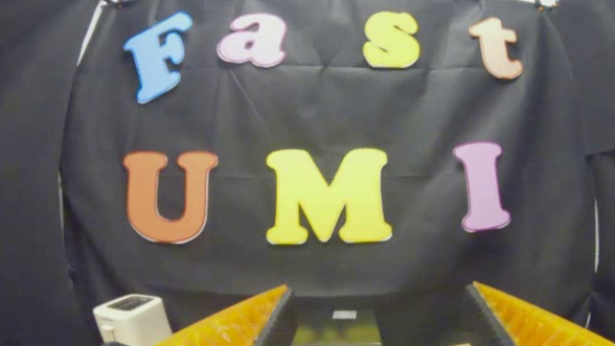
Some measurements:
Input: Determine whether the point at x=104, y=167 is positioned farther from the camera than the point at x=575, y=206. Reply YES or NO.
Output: YES
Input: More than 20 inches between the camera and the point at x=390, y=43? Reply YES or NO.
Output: YES
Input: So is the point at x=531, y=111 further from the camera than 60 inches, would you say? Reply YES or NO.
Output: NO
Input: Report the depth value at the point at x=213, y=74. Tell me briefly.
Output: 42.1 inches, roughly.
